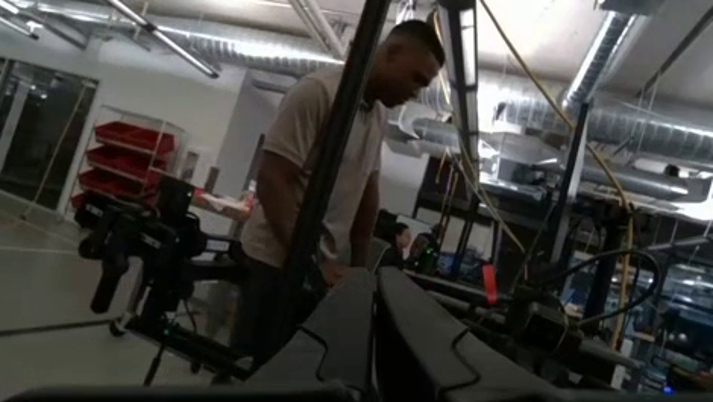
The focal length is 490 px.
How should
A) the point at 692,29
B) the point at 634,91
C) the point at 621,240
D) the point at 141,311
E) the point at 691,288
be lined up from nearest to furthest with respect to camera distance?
the point at 141,311 → the point at 621,240 → the point at 692,29 → the point at 634,91 → the point at 691,288

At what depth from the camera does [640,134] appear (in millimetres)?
4251

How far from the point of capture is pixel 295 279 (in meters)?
0.800

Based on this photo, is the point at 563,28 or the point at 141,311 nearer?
the point at 141,311

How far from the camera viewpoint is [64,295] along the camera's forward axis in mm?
3142

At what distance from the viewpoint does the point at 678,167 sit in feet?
15.584

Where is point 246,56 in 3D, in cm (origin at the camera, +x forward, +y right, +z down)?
(481.1, -109.6, -142.7)

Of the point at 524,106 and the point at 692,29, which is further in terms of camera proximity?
the point at 524,106

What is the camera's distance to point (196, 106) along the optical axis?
5.114 m

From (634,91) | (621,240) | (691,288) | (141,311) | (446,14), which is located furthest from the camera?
(691,288)

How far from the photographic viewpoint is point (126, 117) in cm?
503.3

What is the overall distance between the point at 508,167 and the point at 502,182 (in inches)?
6.78

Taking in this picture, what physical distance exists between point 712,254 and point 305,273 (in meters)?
5.406

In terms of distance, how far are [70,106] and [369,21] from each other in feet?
17.142

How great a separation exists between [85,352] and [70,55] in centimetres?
386.6

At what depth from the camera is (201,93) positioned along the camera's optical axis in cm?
513.1

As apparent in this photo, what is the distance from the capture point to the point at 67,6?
486.7 cm

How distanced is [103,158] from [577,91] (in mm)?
4371

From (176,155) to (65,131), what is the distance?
48.09 inches

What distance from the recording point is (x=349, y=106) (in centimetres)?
81.6

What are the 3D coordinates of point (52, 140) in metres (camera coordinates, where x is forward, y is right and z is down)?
(4.956, -3.230, -0.644)

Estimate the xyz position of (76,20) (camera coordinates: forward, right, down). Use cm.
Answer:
(492.5, -294.2, -189.8)

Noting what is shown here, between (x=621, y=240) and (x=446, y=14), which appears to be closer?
(x=621, y=240)
